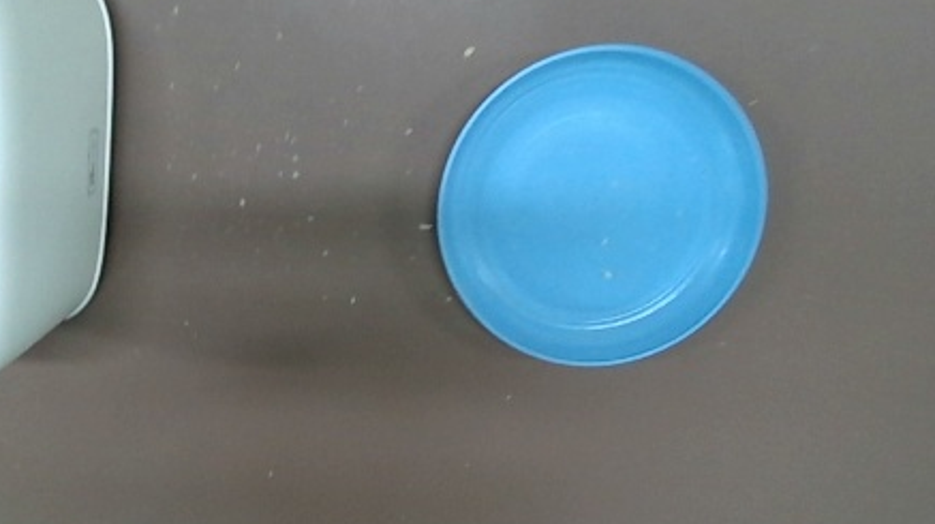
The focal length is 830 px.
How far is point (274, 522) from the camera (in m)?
0.598
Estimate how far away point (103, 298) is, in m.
0.552
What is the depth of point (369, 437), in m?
0.577
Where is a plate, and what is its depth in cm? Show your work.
Position in the image: (602, 197)
Edge pixels: (439, 205), (764, 205)
Apparent size = 764 − 439 = 325 px
Physical size ≈ 19.9 cm
Distance = focal length × physical size / apparent size = 830 × 19.9 / 325 = 50.8 cm
